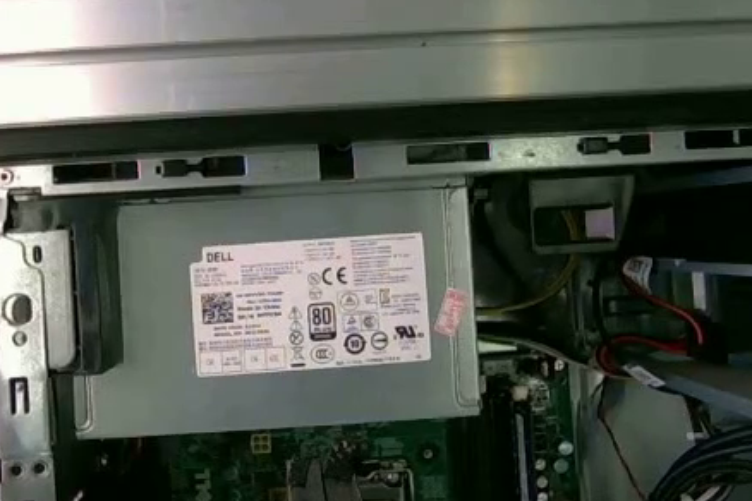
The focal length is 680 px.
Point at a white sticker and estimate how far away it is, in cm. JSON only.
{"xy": [321, 302], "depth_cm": 22.3}
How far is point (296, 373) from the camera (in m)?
0.223
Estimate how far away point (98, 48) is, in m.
0.382
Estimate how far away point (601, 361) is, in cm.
34.5
